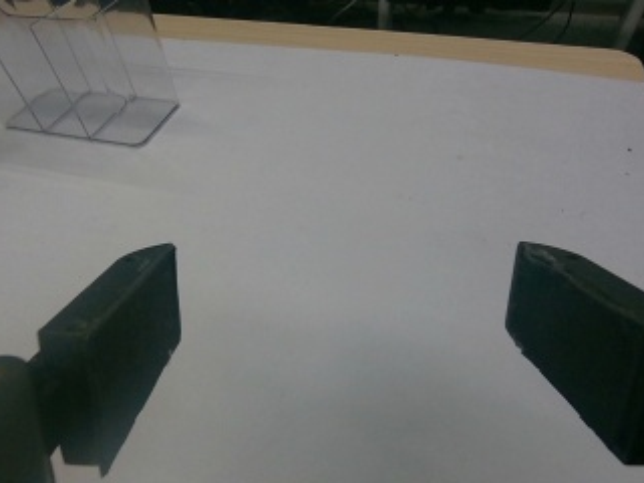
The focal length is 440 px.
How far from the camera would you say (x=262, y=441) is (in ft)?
0.54

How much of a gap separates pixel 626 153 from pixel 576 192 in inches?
2.02

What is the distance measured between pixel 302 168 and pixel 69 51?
15.7 cm

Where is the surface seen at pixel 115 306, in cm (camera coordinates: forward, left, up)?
(6.7, 3.2, -1.0)

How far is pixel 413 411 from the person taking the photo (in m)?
0.17

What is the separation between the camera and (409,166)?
0.27 m

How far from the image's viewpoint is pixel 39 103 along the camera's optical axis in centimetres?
28.4

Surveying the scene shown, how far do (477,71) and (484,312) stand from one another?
8.53 inches

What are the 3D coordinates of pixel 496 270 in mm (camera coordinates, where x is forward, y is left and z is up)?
(214, -84, -14)

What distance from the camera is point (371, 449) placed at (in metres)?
0.16

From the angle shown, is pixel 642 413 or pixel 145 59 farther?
pixel 145 59

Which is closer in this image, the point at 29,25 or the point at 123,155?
the point at 29,25

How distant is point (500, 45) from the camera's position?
0.41m

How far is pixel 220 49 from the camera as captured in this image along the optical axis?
0.39 m

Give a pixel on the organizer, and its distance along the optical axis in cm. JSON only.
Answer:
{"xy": [59, 69], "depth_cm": 26.3}

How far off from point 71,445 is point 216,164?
9.12 inches

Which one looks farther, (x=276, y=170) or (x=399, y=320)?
(x=276, y=170)

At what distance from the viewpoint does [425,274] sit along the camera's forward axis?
214mm
